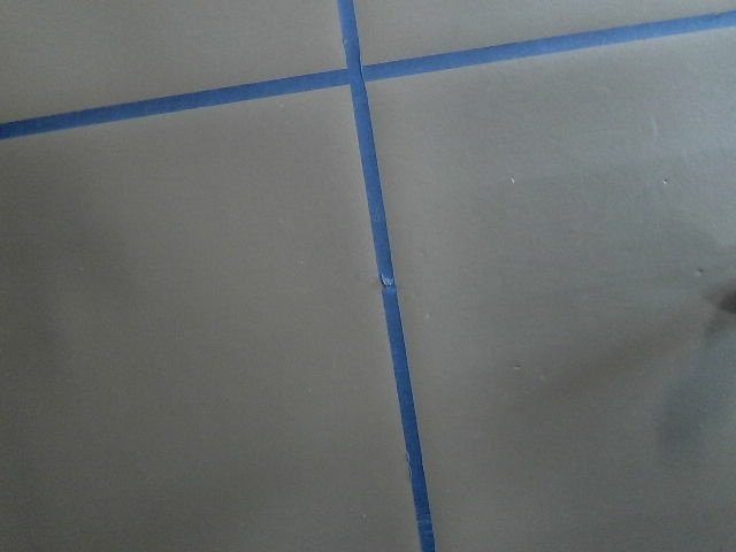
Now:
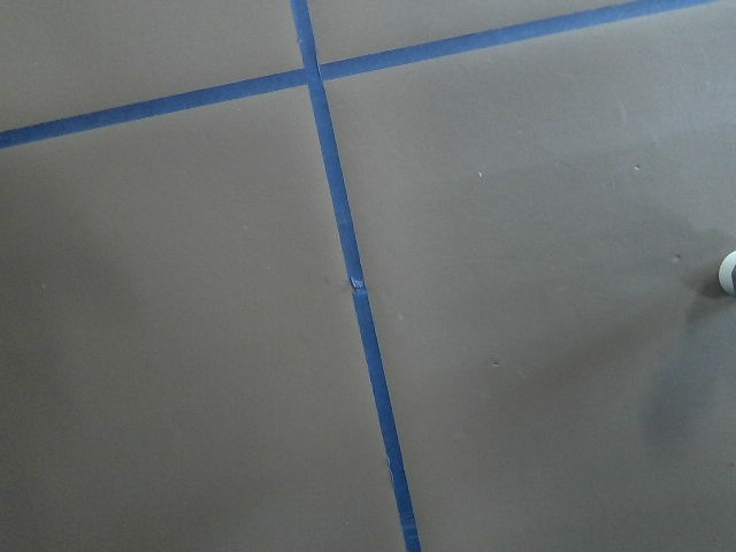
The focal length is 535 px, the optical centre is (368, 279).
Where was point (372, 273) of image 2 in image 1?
[402, 272]
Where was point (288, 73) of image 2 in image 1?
[331, 72]
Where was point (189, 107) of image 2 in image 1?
[232, 101]
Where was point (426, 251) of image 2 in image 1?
[456, 253]
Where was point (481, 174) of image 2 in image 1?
[513, 180]
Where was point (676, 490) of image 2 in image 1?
[686, 498]
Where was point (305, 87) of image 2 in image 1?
[347, 87]
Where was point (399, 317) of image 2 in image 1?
[426, 317]
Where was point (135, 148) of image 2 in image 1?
[177, 138]
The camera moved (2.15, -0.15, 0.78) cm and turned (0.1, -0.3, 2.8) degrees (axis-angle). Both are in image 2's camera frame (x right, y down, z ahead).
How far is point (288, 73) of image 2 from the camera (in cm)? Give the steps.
In image 1: (331, 72)
Lens distortion: small
Corrected for the turn = (331, 72) rotated by (-0.1, 0.3, -2.8) degrees = (324, 75)
Disparity in x = 324 - 288 = 36 px
Pixels from centre = 324 - 368 = -44 px
Depth = (focal length * move right - pixels from centre * move ahead) / disparity = (535 * 2.15 - (-44) * 0.78) / 36 = (1150.25 - (-34.32)) / 36 = 1184.57 / 36 = 32.9 cm
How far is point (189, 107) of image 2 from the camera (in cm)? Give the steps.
In image 1: (232, 101)
Lens distortion: small
Corrected for the turn = (232, 101) rotated by (-0.1, 0.3, -2.8) degrees = (227, 109)
Disparity in x = 227 - 189 = 38 px
Pixels from centre = 227 - 368 = -141 px
Depth = (focal length * move right - pixels from centre * move ahead) / disparity = (535 * 2.15 - (-141) * 0.78) / 38 = (1150.25 - (-109.98)) / 38 = 1260.23 / 38 = 33.2 cm
